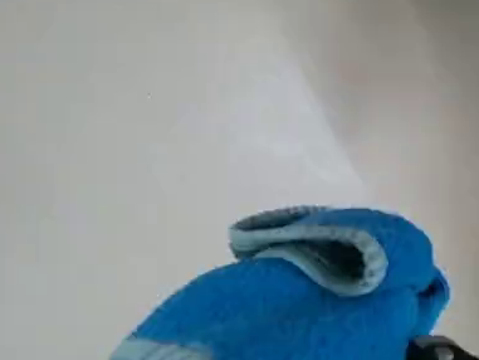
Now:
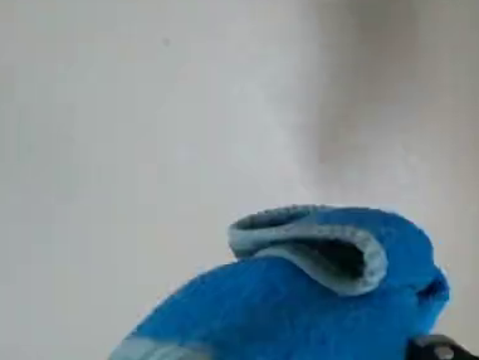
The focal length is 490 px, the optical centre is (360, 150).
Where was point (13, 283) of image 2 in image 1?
[36, 298]
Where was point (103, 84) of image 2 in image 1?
[89, 138]
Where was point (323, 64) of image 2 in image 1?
[251, 105]
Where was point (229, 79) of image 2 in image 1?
[182, 124]
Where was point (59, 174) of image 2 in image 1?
[63, 209]
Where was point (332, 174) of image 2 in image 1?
[271, 187]
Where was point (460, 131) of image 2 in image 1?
[364, 144]
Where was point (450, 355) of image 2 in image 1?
on the gripper
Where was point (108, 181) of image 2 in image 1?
[101, 211]
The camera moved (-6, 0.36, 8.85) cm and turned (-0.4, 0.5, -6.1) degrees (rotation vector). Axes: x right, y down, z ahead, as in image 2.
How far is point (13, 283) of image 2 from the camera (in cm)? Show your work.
Same point in image 1: (36, 298)
Lens distortion: too large to triangulate
Estimated depth ~ 33.4 cm
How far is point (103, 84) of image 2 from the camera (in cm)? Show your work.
Same point in image 1: (89, 138)
Lens distortion: small
Without the rotation = (89, 138) rotated by (0.4, -0.5, 6.1) degrees = (86, 105)
Parallax in y = 105 - 84 = 21 px
Pixels from centre = 105 - 150 = -45 px
Depth = (focal length * move down - pixels from centre * move ahead) / parallax = (490 * 0.36 - (-45) * 8.85) / 21 = (176.4 - (-398.25)) / 21 = 574.65 / 21 = 27.4 cm
